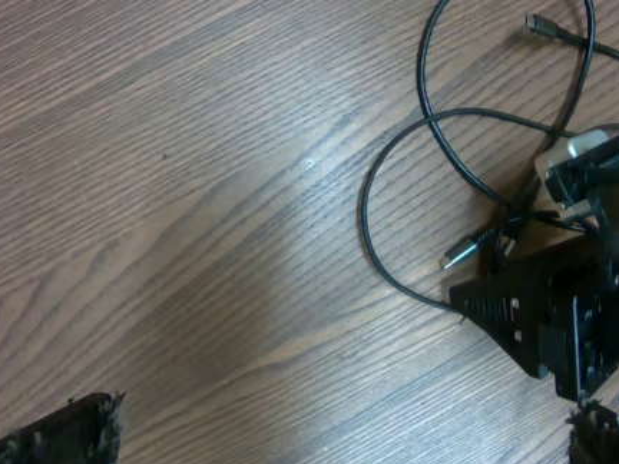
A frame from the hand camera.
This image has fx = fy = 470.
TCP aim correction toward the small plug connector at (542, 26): 13.5 cm right; 7.6 cm up.
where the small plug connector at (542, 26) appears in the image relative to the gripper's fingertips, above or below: Above.
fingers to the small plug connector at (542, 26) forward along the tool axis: 29.5 cm.
